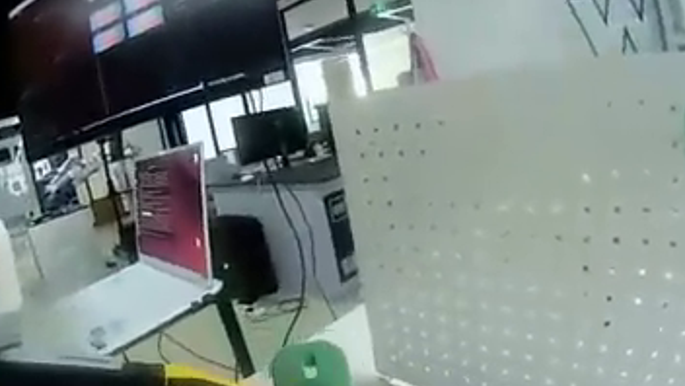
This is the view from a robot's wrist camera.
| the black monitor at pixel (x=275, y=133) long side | 543 millimetres |
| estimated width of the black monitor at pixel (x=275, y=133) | 365 millimetres |
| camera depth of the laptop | 682 millimetres |
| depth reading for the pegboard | 290 millimetres |
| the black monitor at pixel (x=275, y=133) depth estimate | 3007 millimetres |
